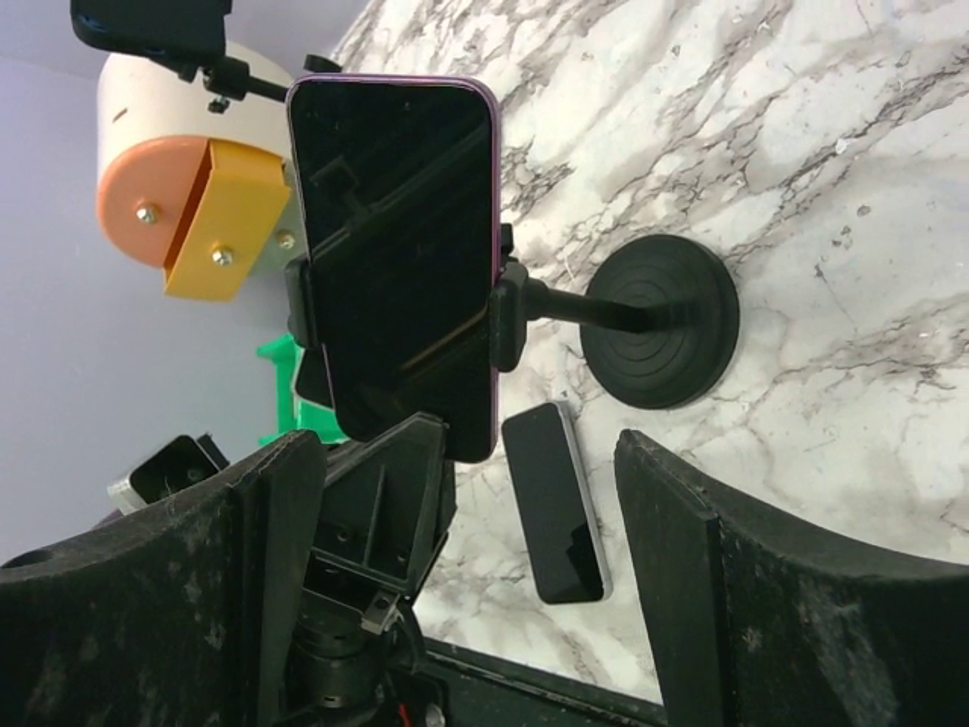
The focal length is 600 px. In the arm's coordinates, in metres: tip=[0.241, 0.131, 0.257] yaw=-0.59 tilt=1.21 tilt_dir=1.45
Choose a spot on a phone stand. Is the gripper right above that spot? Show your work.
Phone stand: at (657, 314)
Where the gripper would land: (844, 435)
Error right in the picture ≈ -0.092 m
Error up in the picture ≈ 0.076 m
Picture right, in the arm's axes = (cos(yaw), sin(yaw)) = (cos(-0.59), sin(-0.59)) = (0.831, -0.556)
Picture up, in the arm's axes = (-sin(yaw), cos(yaw)) = (0.556, 0.831)
Move = error right × picture right + error up × picture up = -0.092 × (0.831, -0.556) + 0.076 × (0.556, 0.831) = (-0.034, 0.114) m
New position = tip + move = (0.241, 0.131) + (-0.034, 0.114) = (0.207, 0.245) m
Length of the move = √((-0.034)² + 0.114²) = 0.119 m
Lined up (within 0.02 m)? 0.119 ≥ 0.02, so no
